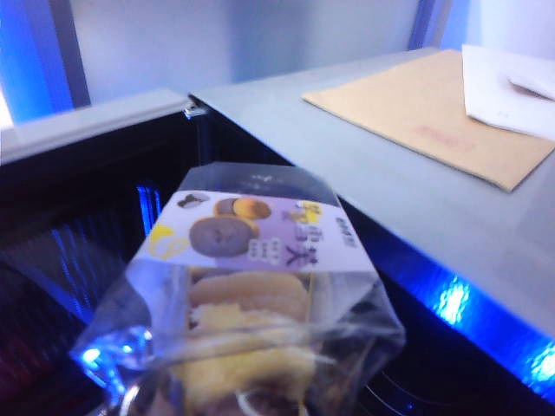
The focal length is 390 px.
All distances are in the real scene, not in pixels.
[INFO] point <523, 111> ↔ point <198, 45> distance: 314 mm
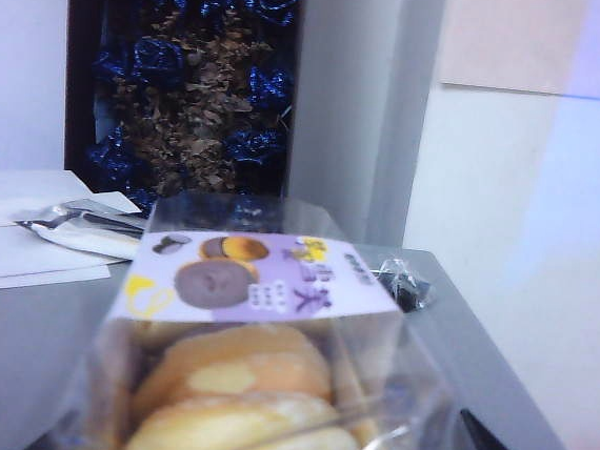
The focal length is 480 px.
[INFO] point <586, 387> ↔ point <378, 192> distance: 311 mm
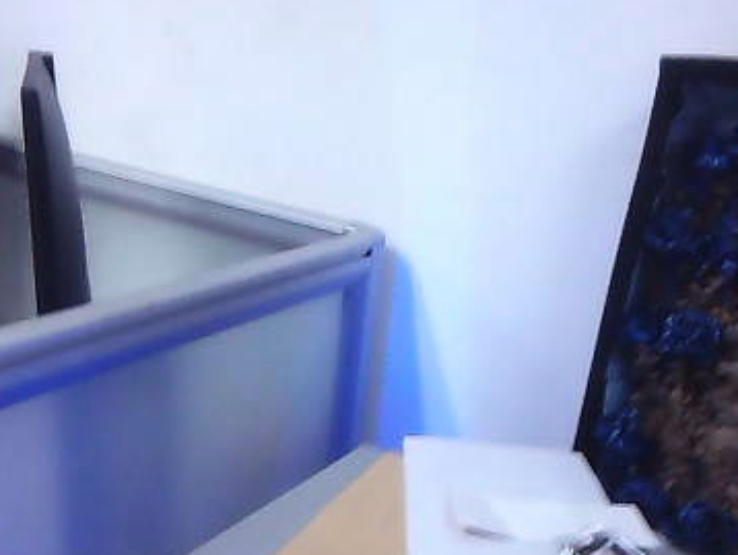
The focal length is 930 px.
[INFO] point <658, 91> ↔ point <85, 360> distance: 510 mm
